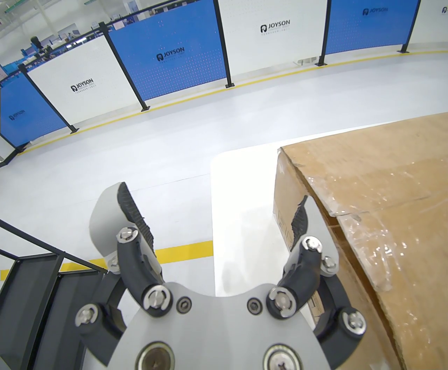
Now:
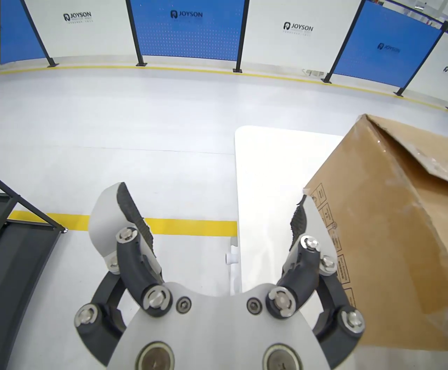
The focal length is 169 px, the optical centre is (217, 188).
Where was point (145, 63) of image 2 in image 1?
[148, 107]
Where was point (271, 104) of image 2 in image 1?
[268, 107]
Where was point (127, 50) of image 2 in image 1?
[132, 101]
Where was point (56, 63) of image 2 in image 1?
[76, 129]
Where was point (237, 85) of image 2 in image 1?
[232, 99]
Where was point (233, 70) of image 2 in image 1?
[226, 86]
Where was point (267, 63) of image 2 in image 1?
[256, 68]
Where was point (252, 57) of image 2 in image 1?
[240, 69]
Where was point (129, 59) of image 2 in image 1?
[135, 107]
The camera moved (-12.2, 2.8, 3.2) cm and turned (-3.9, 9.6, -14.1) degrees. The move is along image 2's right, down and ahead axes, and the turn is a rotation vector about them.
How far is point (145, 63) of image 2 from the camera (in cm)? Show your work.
Match in image 1: (148, 107)
Lens distortion: too large to triangulate
Estimated depth ≈ 235.6 cm
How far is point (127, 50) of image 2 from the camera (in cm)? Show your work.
Match in image 1: (132, 101)
Lens distortion: too large to triangulate
Estimated depth ≈ 225.4 cm
